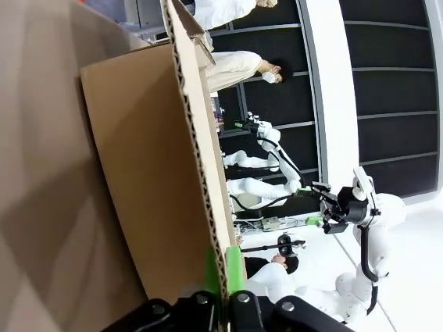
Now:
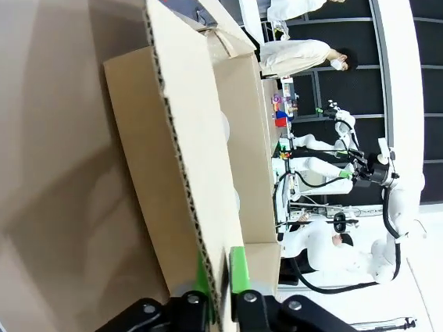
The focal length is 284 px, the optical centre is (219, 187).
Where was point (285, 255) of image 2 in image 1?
hidden
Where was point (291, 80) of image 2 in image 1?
[215, 94]
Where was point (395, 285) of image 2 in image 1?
hidden
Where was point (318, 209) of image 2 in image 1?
[253, 224]
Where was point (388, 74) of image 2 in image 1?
[318, 80]
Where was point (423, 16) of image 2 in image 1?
[354, 19]
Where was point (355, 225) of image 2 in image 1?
[302, 246]
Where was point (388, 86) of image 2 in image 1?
[318, 92]
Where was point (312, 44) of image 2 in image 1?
[242, 57]
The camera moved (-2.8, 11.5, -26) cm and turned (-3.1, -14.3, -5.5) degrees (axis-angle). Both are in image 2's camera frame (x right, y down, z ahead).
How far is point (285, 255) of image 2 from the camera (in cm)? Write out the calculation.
In image 1: hidden, so can't triangulate
Depth by eye ≈ 119.7 cm
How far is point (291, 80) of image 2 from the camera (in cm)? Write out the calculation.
In image 1: (215, 94)
Lens distortion: too large to triangulate
Depth by eye ≈ 460.0 cm
